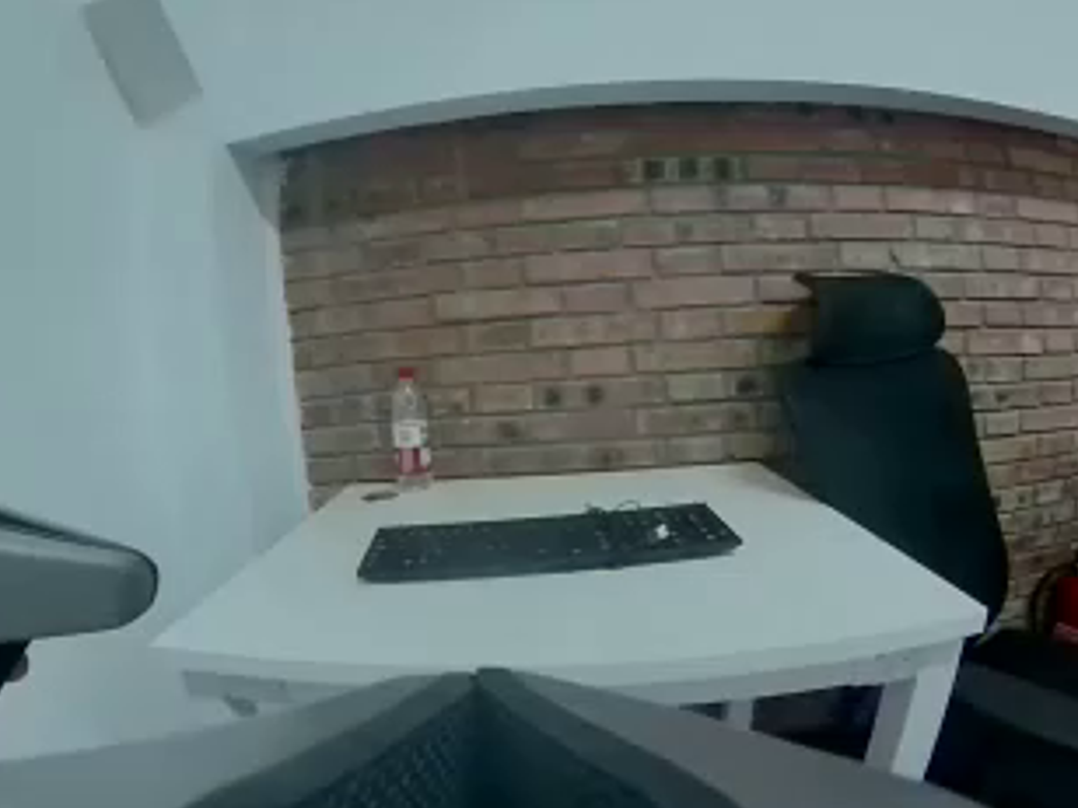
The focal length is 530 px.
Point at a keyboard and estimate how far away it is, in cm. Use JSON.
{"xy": [547, 543], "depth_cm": 61.3}
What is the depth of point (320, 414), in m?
1.03
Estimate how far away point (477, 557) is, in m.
0.60
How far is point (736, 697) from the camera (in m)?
0.40
